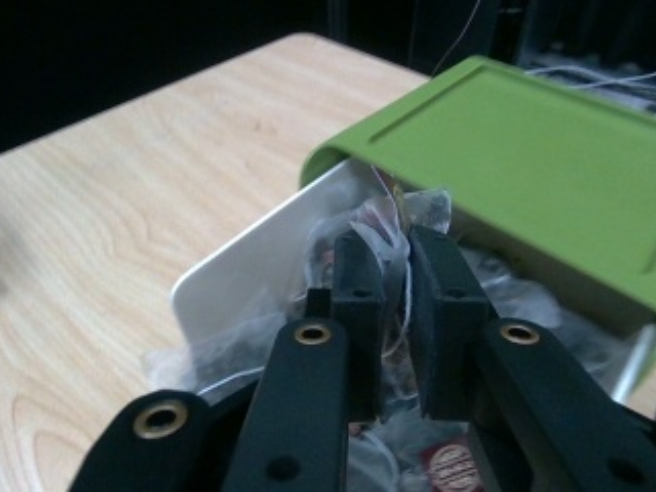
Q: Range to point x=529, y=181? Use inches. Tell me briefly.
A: The depth of point x=529, y=181 is 6.9 inches.
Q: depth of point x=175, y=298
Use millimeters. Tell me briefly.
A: Measured from the camera, point x=175, y=298 is 162 millimeters away.
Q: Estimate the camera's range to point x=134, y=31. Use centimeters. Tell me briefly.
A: Point x=134, y=31 lies at roughly 94.7 centimeters from the camera.
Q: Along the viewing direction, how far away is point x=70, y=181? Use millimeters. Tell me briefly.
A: The depth of point x=70, y=181 is 385 millimeters.
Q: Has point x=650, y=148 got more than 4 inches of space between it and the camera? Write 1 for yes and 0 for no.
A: 1
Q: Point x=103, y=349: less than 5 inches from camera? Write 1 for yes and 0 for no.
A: 0
